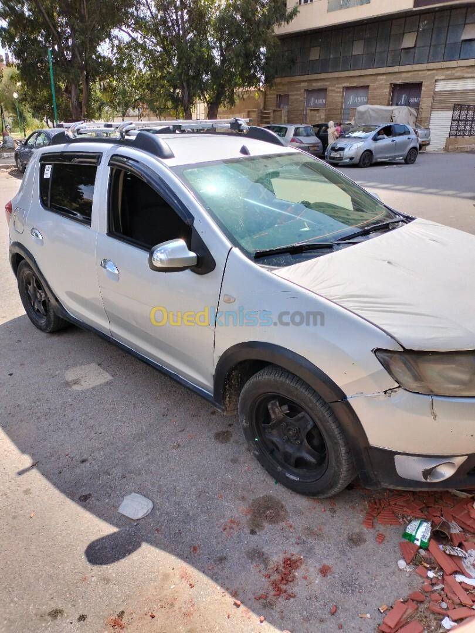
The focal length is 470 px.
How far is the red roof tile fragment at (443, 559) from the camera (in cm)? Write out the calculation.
Endpoints: (429, 541), (454, 573)
Real size: about 18.4 cm
Apparent size = sqrt((454 - 429)^2 + (573 - 541)^2) = 41 px
Distance from the camera = focal length * real size / apparent size = 470 * 18.4 / 41 = 210.9 cm
